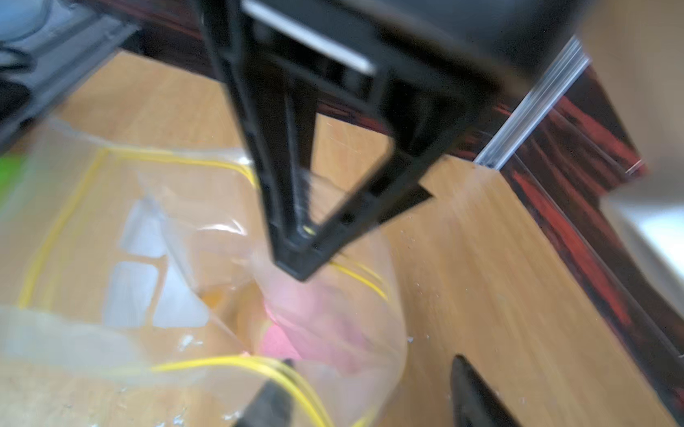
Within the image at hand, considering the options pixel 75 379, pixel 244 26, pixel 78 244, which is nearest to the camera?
pixel 244 26

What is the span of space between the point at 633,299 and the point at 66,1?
0.922m

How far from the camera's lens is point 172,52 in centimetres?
47.4

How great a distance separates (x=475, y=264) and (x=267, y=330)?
0.933 ft

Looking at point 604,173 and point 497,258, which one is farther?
point 604,173

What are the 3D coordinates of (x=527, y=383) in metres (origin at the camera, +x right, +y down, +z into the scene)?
(0.193, 0.165, 0.266)

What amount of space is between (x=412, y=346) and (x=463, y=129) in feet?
0.791

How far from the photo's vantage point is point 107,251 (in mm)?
222

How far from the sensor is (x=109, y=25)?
1.414 ft

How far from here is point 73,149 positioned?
0.275 metres

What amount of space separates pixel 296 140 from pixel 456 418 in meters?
0.100

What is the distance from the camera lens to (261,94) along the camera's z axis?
2.90 inches

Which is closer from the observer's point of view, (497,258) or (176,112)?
(176,112)

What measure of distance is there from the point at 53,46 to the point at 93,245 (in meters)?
0.291

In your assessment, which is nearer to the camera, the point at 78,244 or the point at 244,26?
the point at 244,26

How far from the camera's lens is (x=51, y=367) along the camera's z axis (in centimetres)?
17.2

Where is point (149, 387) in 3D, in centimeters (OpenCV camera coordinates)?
(-11.7, 10.0, 17.9)

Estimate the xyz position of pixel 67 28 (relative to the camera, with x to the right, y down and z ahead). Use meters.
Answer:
(-0.354, -0.224, 0.392)

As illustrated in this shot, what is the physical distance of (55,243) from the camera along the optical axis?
217 mm

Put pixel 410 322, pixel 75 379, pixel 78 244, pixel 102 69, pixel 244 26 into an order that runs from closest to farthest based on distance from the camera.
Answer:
pixel 244 26 < pixel 75 379 < pixel 78 244 < pixel 410 322 < pixel 102 69

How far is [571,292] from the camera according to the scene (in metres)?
0.402

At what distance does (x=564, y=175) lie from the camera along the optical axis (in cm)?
48.4

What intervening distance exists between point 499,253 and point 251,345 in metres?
0.369
